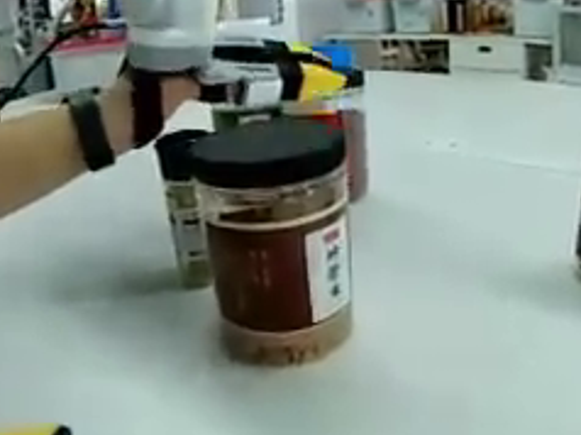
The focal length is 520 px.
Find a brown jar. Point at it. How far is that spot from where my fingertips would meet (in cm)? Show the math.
Where the fingertips would meet: at (381, 399), depth ≈ 12.8 cm
Brown jar: at (272, 177), depth ≈ 24.1 cm
Ahead = object depth − fingertip depth = 24.1 − 12.8 = 11.3 cm
Right of the fingertips ≈ -4.2 cm
Down from the fingertips ≈ -6.1 cm
Straight-line distance = √(ahead² + right² + down²) = √(11.3² + (-4.2)² + (-6.1)²) = 13.5 cm
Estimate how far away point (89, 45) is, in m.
1.27
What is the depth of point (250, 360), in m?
0.28
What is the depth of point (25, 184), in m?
0.35
